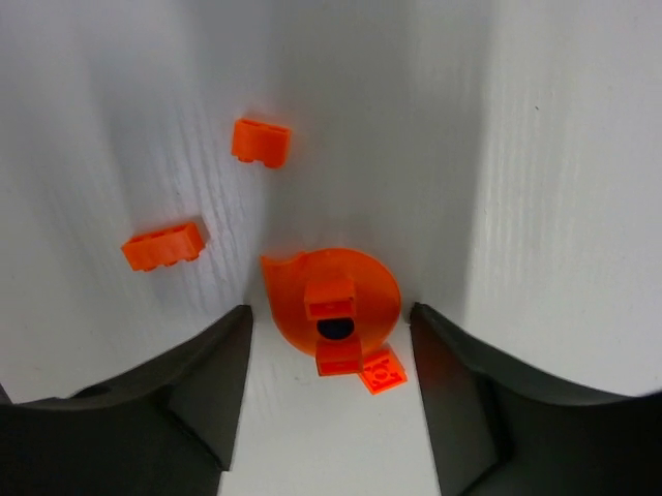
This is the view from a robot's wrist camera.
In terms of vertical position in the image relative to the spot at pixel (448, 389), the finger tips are further up.
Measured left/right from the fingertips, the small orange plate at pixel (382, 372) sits 0.020 m to the right.
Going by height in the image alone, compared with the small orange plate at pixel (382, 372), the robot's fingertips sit higher.
